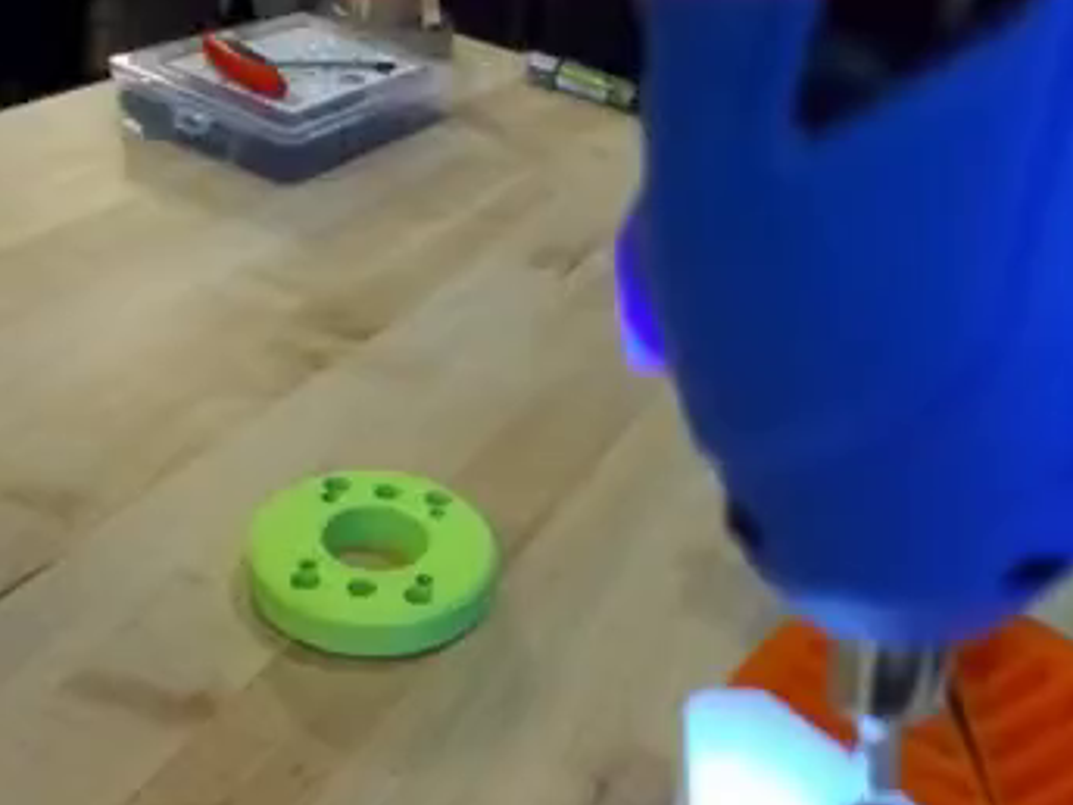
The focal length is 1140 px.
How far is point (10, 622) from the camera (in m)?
0.37
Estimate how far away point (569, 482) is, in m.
0.49
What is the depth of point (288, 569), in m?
0.39
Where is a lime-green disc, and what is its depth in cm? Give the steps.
Position in the image: (372, 556)
Edges: (251, 564), (497, 564)
Size in the image = 497 - 251 = 246 px
Actual size ≈ 8.4 cm
Depth = focal length × actual size / size in the image = 1140 × 8.4 / 246 = 38.9 cm
